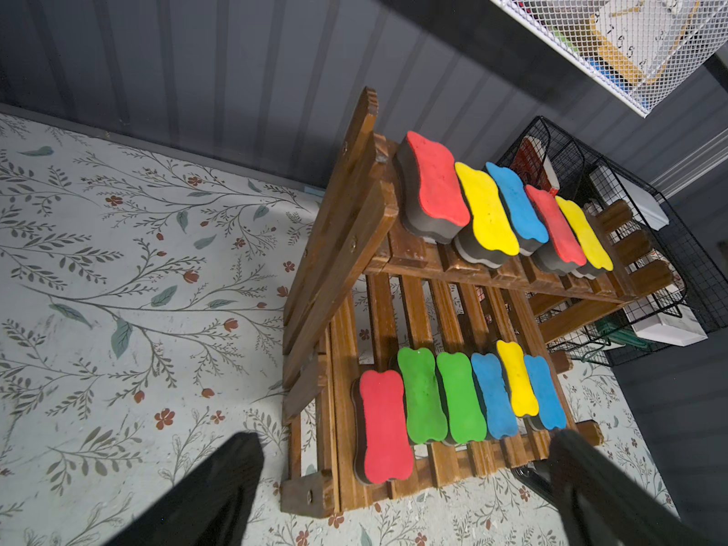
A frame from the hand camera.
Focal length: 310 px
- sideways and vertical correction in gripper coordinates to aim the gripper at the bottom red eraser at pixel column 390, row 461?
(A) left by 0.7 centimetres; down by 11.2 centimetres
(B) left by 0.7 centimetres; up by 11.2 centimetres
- (A) left by 0.7 centimetres; down by 11.2 centimetres
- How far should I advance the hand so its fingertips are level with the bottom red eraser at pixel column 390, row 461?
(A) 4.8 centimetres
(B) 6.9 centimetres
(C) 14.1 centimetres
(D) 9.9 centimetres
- (B) 6.9 centimetres
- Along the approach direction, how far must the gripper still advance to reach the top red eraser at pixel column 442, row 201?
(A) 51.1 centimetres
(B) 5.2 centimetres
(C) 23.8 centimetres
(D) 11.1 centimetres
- (D) 11.1 centimetres
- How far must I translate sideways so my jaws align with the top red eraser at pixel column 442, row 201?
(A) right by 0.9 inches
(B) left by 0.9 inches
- (A) right by 0.9 inches
